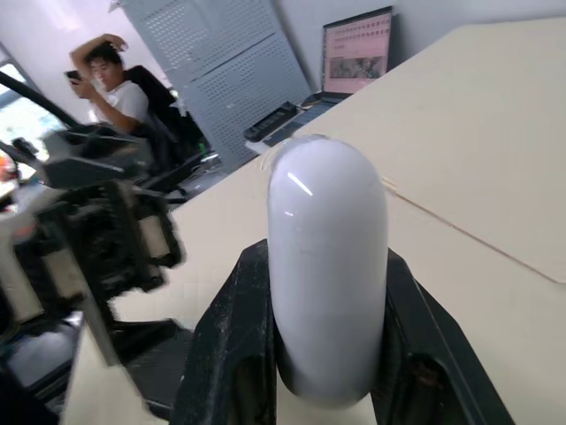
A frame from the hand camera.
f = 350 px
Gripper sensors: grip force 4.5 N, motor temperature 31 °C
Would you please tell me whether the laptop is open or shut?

The laptop is open, with its screen lit.

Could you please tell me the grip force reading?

The grip force reading is 4.5 N.

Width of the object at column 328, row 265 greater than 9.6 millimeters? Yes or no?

Yes.

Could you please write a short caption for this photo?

A gripper holds a smooth, rounded white object above a pale tabletop in an office-like room.

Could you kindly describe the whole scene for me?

A smooth white object with rounded ends is held between dark gripper fingers over a pale tabletop. Blurry mechanical equipment is on the left, and a laptop sits further back near a grey perforated panel. In the background, a person in a white top sits in a chair with one arm raised over their head, holding a dark device.

